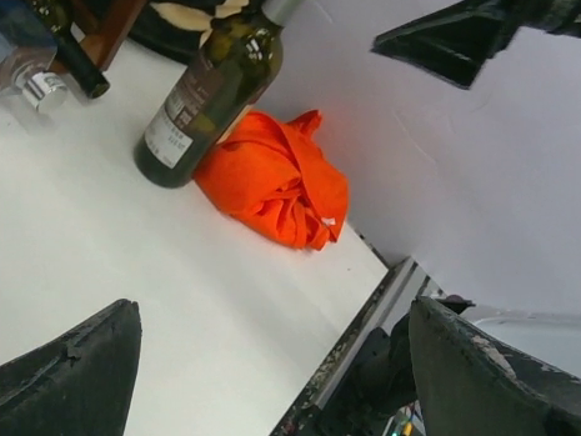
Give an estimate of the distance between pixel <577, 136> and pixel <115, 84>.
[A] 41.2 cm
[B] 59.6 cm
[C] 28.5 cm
[B]
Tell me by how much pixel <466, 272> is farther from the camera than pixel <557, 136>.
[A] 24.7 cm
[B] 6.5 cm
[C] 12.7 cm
[C]
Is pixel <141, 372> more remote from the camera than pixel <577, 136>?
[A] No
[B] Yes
[A]
